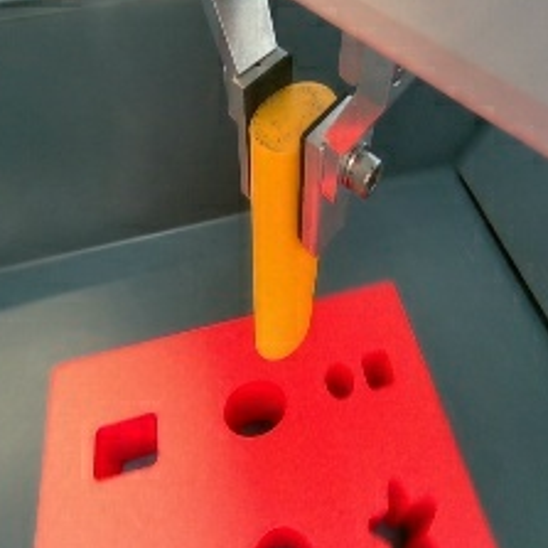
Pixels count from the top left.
* **the spot at (303, 185) depth (from camera) (centimetres):** 12.8
* **distance from the spot at (33, 362) to the spot at (15, 369) (centimetres):** 1.2
* **distant one of the spot at (222, 215), the spot at (33, 362):** spot at (222, 215)
